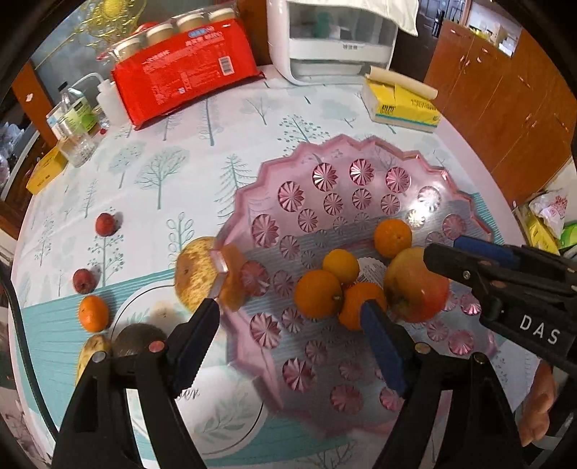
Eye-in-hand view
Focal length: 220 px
Prompt: Say how far the spot at pixel 379,93 is from the spot at pixel 436,319. [mm] Answer in JSON.
Response: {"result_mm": 353}

Prompt: What's the camera depth reading for the spot at pixel 436,319? [mm] Answer in JSON.
Response: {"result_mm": 177}

Prompt: Camera-wise, the spot at pixel 379,93 or the spot at pixel 173,286, which is closer? Answer in JSON.
Response: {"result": "spot at pixel 173,286"}

Prompt: Is the spot at pixel 313,275 nearer to the point the photo was taken from than the spot at pixel 269,60? Answer in JSON.
Response: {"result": true}

